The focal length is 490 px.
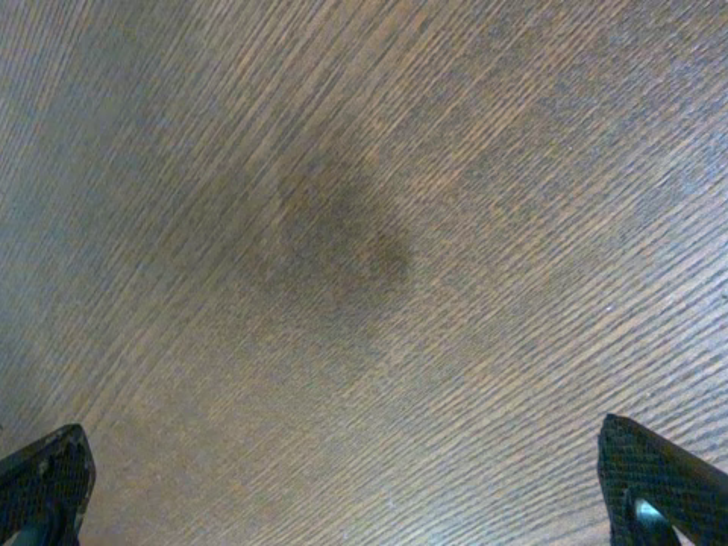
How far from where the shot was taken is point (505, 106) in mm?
149

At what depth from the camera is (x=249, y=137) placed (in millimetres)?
174

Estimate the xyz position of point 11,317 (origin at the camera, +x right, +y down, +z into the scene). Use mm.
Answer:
(-178, 23, 233)

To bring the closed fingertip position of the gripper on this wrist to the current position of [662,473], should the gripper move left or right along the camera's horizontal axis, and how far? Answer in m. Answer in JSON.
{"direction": "right", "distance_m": 0.051}

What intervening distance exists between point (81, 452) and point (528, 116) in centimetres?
14.1

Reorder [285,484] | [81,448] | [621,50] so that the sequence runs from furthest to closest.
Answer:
[285,484], [621,50], [81,448]

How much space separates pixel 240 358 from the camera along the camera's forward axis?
19.9cm

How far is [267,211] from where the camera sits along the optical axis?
0.18 m

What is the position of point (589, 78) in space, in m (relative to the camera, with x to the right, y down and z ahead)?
(0.063, -0.054, 0.141)

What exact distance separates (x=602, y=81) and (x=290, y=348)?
135mm

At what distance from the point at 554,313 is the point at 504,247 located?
2.6 cm

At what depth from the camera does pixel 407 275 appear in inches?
6.72

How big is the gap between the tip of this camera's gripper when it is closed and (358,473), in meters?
0.11

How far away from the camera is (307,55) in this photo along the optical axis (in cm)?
16.1

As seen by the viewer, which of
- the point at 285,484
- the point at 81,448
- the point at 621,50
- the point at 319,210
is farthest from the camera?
the point at 285,484

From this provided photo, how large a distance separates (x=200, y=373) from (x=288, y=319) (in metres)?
0.05

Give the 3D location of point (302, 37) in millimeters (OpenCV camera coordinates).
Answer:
(-20, -77, 160)

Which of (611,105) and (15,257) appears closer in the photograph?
(611,105)

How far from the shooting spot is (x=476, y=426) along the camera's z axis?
0.18m

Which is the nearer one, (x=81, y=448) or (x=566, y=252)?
(x=81, y=448)

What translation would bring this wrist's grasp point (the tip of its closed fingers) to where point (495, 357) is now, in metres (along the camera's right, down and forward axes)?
(0.051, -0.006, 0.075)

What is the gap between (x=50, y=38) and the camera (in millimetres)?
187

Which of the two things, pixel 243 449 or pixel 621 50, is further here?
pixel 243 449

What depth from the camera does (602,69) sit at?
0.459 ft

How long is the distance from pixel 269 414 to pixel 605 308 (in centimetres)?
13.1

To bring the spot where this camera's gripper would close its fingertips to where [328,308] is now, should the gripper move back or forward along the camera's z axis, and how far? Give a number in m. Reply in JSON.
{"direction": "forward", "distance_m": 0.087}

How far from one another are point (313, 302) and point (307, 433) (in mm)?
56
